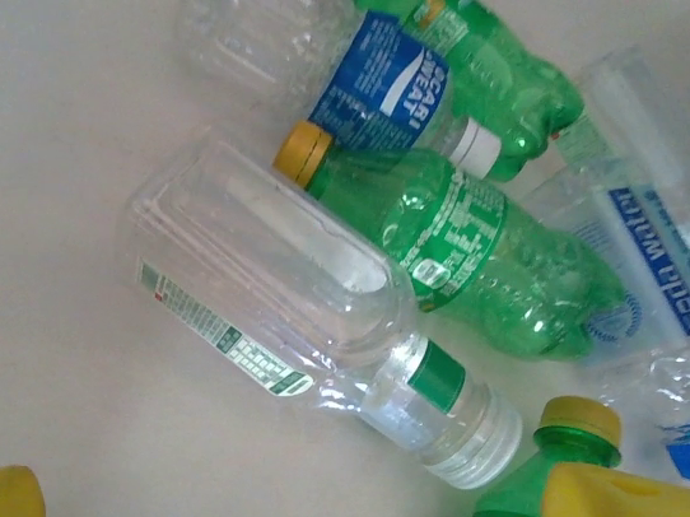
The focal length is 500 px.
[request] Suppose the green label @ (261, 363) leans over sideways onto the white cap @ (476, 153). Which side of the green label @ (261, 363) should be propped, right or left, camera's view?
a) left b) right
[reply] b
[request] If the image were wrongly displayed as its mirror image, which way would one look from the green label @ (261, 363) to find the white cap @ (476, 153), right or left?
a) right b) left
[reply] b
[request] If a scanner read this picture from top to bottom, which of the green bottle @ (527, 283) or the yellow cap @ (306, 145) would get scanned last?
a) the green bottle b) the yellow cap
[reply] a
